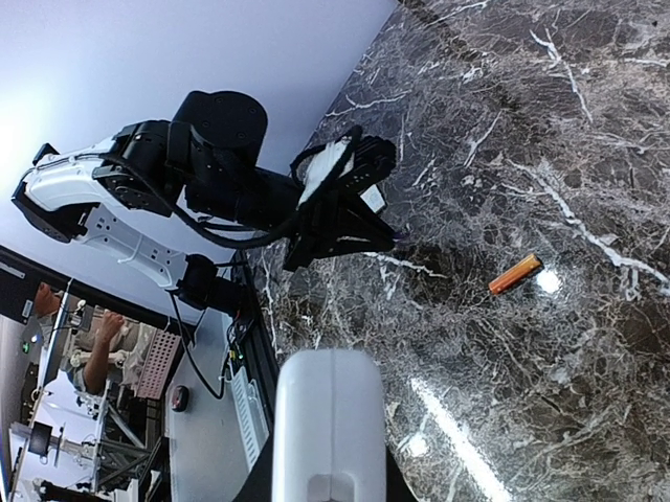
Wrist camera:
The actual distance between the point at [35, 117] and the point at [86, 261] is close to 36.6 cm.
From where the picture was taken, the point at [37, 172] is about 33.8 cm away.
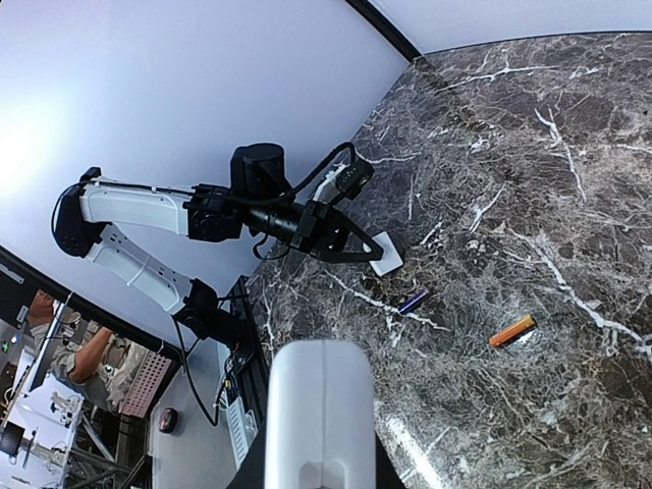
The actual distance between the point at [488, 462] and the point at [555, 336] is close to 21.1 cm.
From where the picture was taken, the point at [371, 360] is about 38.6 cm away.
